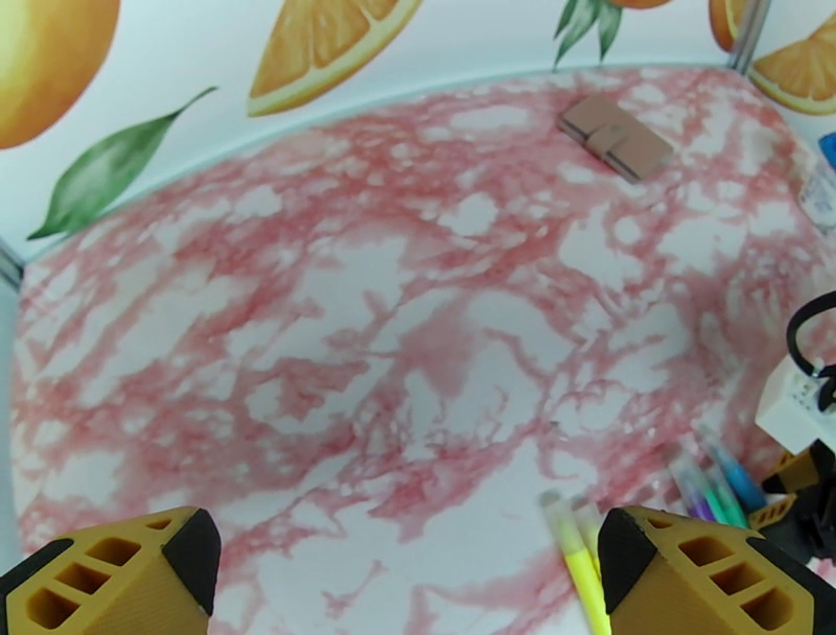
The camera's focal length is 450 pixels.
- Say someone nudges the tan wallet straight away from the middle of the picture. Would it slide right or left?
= right
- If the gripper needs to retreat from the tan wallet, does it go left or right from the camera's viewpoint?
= left
